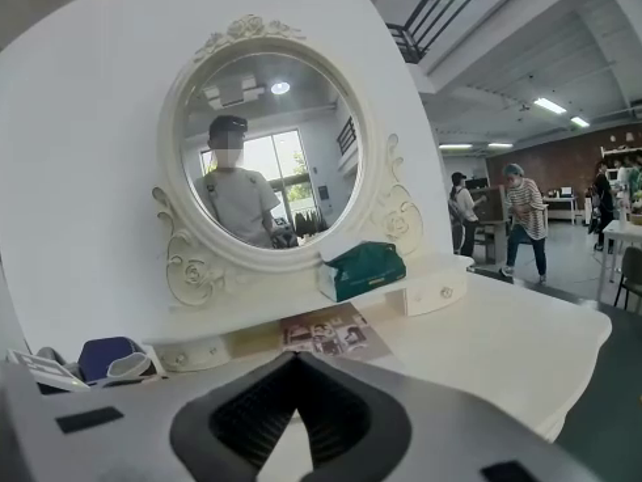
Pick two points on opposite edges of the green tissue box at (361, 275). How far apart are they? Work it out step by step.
Actual span ≈ 8.3 cm
Edge pixels: (351, 248), (368, 292)
Apparent span = sqrt((368 - 351)^2 + (292 - 248)^2) = 47 px
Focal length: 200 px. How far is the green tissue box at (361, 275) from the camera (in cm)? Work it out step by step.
Distance from the camera = focal length * actual span / apparent span = 200 * 8.3 / 47 = 35.3 cm
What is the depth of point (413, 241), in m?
0.46
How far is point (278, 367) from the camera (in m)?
0.09
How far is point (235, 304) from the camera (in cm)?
44.6
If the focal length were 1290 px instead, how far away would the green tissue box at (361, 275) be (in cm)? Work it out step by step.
Distance from the camera = focal length * actual span / apparent span = 1290 * 8.3 / 47 = 227.8 cm
